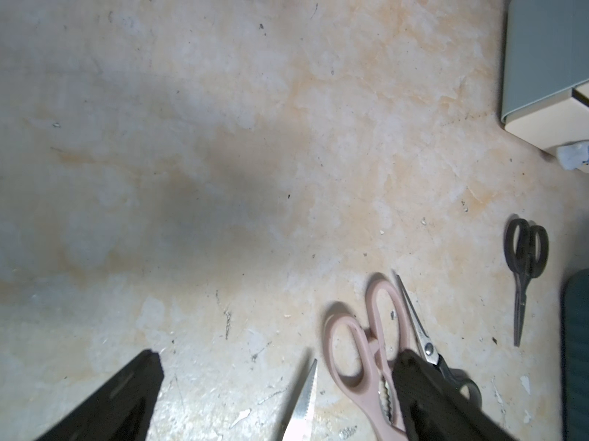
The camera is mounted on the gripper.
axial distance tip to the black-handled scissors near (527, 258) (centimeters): 14.4
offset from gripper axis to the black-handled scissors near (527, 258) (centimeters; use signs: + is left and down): -24.6, 5.7
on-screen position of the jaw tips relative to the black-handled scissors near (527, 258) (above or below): below
